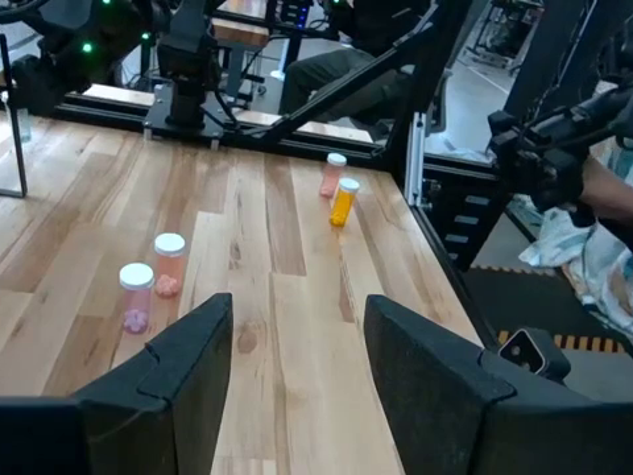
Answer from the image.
Looking down the gripper's axis, how far ahead of the tips is the white cap located at column 137, row 275?
A: 35.2 cm B: 21.8 cm C: 8.4 cm D: 13.5 cm
Answer: B
Does the white cap located at column 137, row 275 lie on the left-hand or right-hand side of the gripper?
A: left B: right
Answer: A
